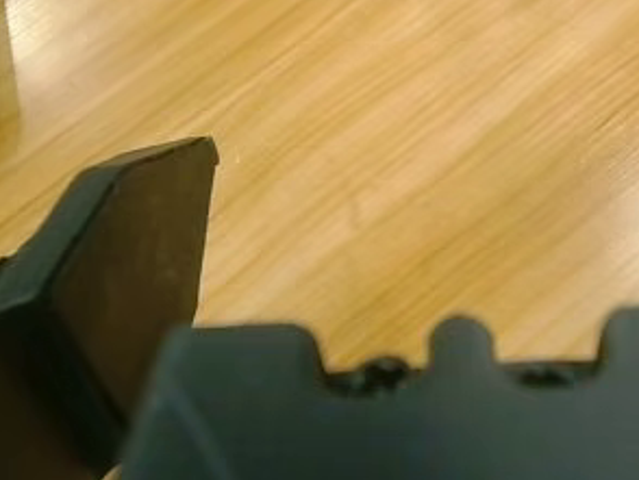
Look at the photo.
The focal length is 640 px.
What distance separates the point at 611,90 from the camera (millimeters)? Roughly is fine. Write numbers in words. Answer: Two hundred seventy-two millimetres
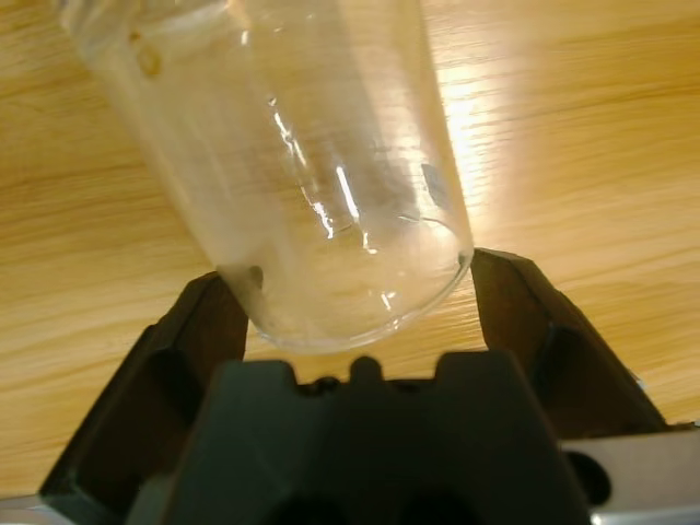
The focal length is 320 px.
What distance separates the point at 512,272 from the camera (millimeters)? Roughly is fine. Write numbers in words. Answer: Ninety-three millimetres
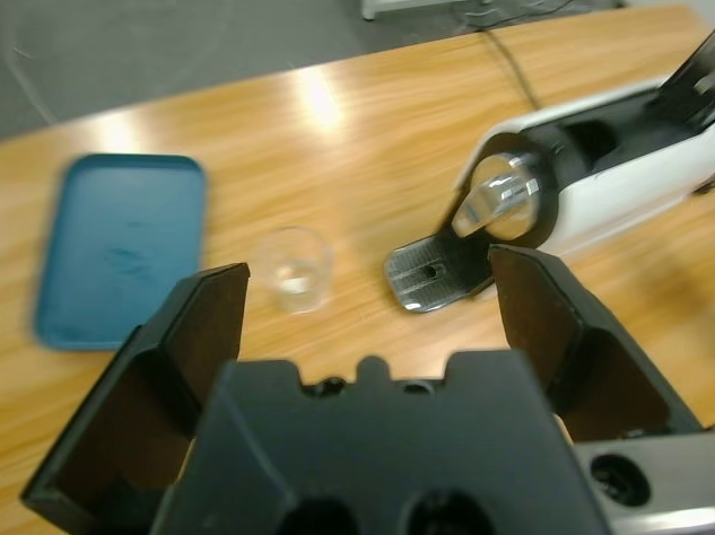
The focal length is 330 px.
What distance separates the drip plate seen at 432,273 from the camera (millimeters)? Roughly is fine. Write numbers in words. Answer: Three hundred eighty-nine millimetres
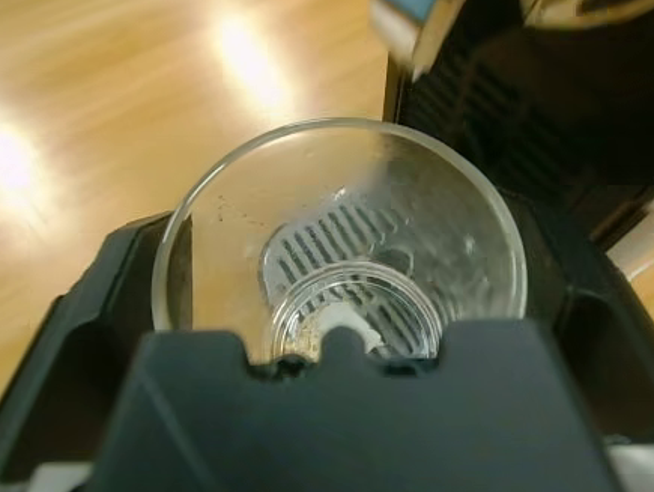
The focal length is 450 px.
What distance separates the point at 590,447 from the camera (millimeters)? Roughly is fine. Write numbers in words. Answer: Forty-four millimetres
